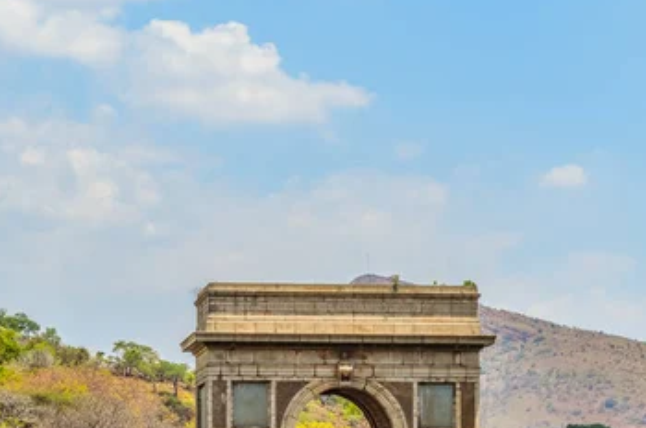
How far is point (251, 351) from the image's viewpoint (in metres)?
55.8

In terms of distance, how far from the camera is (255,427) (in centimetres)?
5546

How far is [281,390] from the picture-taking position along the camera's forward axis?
55.8m

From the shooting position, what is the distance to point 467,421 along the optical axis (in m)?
56.4

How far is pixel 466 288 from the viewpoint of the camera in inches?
2264

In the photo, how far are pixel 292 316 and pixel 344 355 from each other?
213 centimetres

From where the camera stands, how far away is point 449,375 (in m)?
56.6

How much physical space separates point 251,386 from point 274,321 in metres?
2.24

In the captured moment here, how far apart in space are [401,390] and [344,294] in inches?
146

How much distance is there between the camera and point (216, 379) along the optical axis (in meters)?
55.4

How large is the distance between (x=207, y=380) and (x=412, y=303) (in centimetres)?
733

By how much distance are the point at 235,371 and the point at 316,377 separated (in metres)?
2.69

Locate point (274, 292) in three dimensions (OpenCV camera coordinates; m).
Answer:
(-1.62, 2.60, 56.33)

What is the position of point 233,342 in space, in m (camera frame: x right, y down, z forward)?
(-2.91, 4.17, 55.38)

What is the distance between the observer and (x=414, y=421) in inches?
2218

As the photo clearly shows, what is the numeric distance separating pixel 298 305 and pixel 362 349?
8.52 ft

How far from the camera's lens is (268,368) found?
55.8 metres

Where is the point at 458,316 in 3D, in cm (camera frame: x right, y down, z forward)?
(456, 345, 5722)
